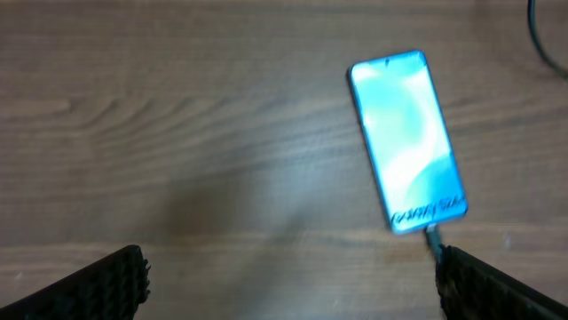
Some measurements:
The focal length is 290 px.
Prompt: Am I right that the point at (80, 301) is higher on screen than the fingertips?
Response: no

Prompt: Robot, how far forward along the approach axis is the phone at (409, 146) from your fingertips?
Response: about 16.9 centimetres

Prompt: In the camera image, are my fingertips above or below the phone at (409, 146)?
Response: below

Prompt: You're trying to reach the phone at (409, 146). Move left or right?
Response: right

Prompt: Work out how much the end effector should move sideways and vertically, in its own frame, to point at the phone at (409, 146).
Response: right: 11.3 centimetres, down: 3.0 centimetres

